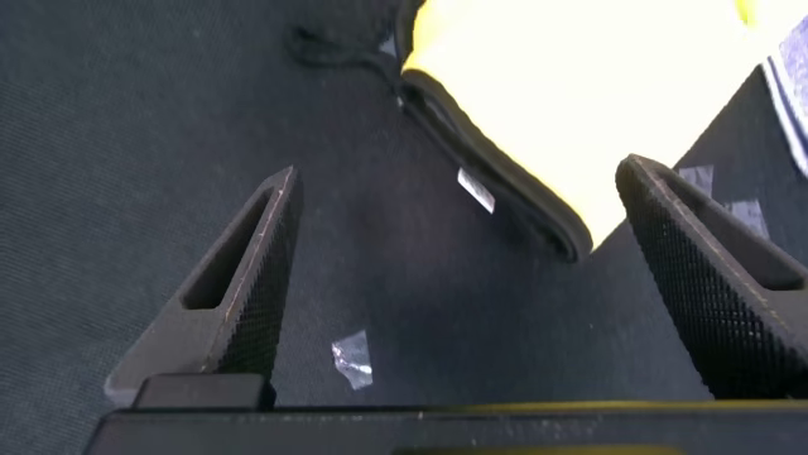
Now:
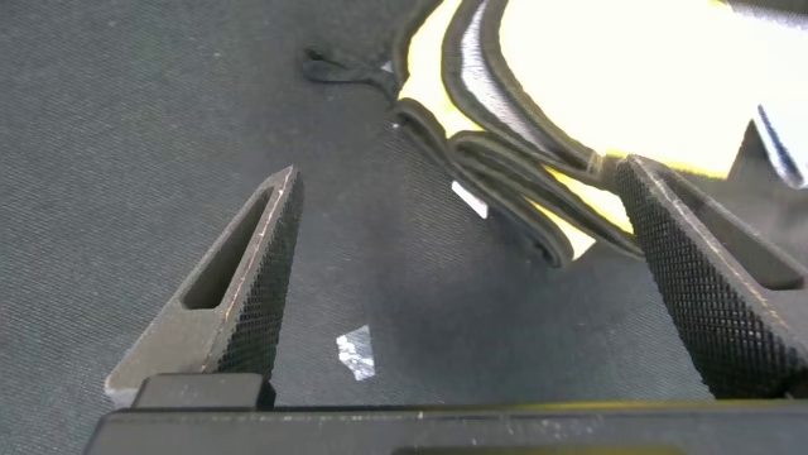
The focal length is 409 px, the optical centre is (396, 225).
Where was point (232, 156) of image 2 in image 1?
[215, 146]
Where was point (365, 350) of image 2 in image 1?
[362, 357]
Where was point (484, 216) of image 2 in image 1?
[491, 211]
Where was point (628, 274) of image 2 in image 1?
[640, 274]
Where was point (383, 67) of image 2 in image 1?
[381, 48]
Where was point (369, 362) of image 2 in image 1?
[366, 369]
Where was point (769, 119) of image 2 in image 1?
[792, 107]
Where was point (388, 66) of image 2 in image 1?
[387, 45]
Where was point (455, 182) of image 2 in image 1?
[461, 172]
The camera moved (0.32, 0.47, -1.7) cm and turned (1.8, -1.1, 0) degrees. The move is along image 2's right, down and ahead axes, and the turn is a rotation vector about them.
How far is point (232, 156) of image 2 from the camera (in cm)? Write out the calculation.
Match in image 1: (215, 146)
Lens distortion: small
With the camera's turn undone = (215, 146) rotated by (-1.8, 1.1, 0) degrees = (225, 160)
Shift in x = 225 - 232 = -7 px, too small to triangulate
Depth by eye ≈ 20.3 cm
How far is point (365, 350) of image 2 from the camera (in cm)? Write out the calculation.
Match in image 1: (362, 357)
Lens distortion: small
With the camera's turn undone = (362, 357) rotated by (-1.8, 1.1, 0) degrees = (370, 371)
Shift in y = 371 - 350 = 21 px
Pixels from centre = 371 - 225 = 146 px
Depth = (focal length × move down - pixels from centre × move ahead) / shift = (409 × 0.47 - 146 × (-1.7)) / 21 = (192.23 - (-248.2)) / 21 = 440.43 / 21 = 21.0 cm
